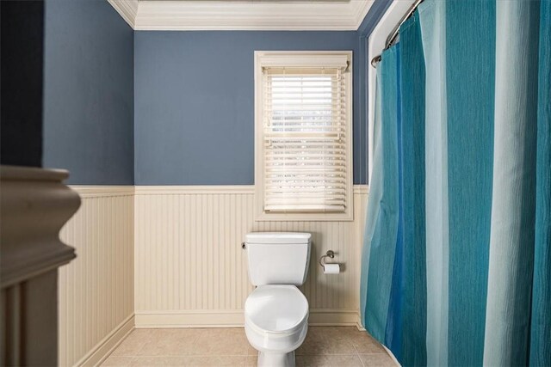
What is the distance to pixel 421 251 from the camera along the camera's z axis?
1.46m

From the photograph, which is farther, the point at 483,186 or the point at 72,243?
the point at 72,243

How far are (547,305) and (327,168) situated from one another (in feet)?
5.78

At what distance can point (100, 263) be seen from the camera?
6.53 feet

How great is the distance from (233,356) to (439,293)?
1376 mm

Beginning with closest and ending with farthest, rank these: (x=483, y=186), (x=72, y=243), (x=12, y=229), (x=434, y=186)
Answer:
1. (x=12, y=229)
2. (x=483, y=186)
3. (x=434, y=186)
4. (x=72, y=243)

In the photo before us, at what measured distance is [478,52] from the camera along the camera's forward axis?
1067mm

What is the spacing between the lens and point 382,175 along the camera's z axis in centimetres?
192

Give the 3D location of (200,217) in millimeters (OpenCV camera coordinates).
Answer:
(-575, 256, 2475)

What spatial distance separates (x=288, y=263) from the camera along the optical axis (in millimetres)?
2234

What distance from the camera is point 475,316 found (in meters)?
1.09

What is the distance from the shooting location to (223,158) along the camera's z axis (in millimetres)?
2492

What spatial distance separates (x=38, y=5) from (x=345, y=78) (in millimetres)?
2335

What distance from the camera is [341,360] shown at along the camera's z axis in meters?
2.02

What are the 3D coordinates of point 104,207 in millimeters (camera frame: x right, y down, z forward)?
(-1077, 152, 2043)

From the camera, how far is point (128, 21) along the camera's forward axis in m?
2.37

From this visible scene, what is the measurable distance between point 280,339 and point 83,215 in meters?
1.27

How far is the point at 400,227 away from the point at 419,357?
0.63 m

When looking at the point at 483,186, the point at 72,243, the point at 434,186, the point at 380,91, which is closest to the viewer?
the point at 483,186

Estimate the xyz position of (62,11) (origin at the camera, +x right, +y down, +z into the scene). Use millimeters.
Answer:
(-1068, -863, 1625)

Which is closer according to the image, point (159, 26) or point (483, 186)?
point (483, 186)

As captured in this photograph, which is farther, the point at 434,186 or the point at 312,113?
the point at 312,113

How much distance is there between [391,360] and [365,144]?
1.47 meters
